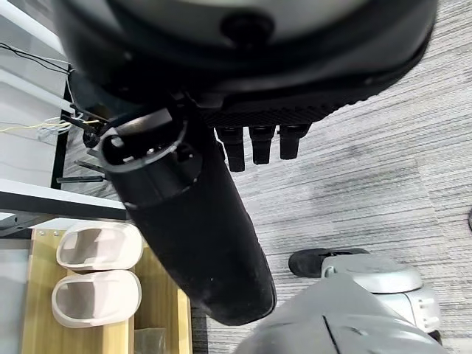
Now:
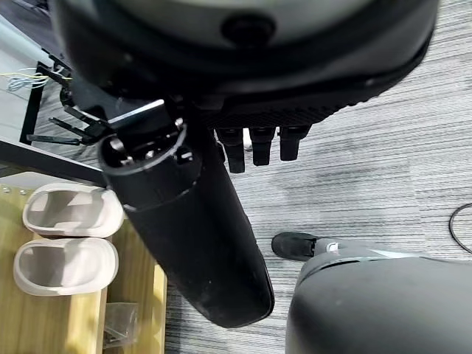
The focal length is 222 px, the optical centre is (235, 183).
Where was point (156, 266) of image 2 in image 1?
[179, 291]
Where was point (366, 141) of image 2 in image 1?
[370, 146]
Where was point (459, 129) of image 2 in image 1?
[465, 123]
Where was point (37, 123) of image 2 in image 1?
[65, 165]
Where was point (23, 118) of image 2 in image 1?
[53, 162]
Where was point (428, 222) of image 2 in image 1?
[445, 222]
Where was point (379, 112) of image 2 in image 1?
[379, 116]
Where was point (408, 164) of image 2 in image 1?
[416, 165]
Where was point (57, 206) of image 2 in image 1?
[85, 243]
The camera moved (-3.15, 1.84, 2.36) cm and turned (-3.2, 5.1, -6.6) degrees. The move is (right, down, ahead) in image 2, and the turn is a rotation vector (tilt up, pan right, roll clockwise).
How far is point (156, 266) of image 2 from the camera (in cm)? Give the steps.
In image 1: (179, 291)
Lens distortion: small
With the camera's turn undone = (179, 291) rotated by (3.2, -5.1, 6.6) degrees = (148, 271)
Parallax in x = 148 − 156 = -8 px, too small to triangulate
Depth by eye ≈ 59.1 cm
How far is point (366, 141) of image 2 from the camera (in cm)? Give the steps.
In image 1: (370, 146)
Lens distortion: small
With the camera's turn undone = (370, 146) rotated by (3.2, -5.1, 6.6) degrees = (349, 149)
Parallax in x = 349 − 366 = -17 px
Pixels from centre = 349 − 235 = 114 px
Depth = (focal length × move right − pixels from centre × move ahead) ÷ parallax = (222 × (-3.15) − 114 × 2.36) ÷ (-17) = (-699.3 − 269.04) ÷ (-17) = -968.34 ÷ (-17) = 57.0 cm
